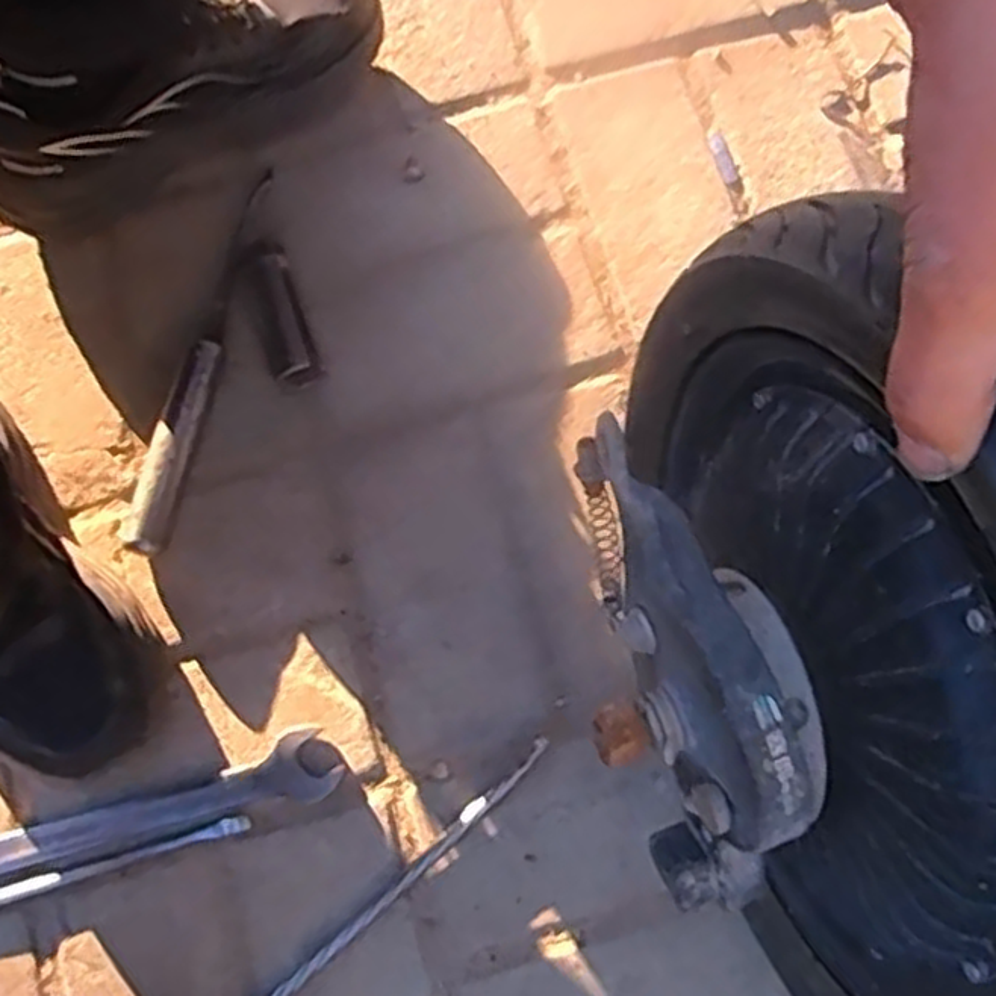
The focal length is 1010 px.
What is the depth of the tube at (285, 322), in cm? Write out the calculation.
Edge pixels: (256, 245), (302, 385)
True size parallel to the image plane: about 9.0 cm
Size in pixels = sqrt((302 - 256)^2 + (385 - 245)^2) = 147 px
Depth = focal length * true size / size in pixels = 1010 * 9.0 / 147 = 61.8 cm
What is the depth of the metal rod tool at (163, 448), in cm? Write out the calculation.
Edge pixels: (213, 340), (138, 555)
True size parallel to the image plane: about 13.5 cm
Size in pixels = sqrt((213 - 138)^2 + (555 - 340)^2) = 228 px
Depth = focal length * true size / size in pixels = 1010 * 13.5 / 228 = 59.8 cm
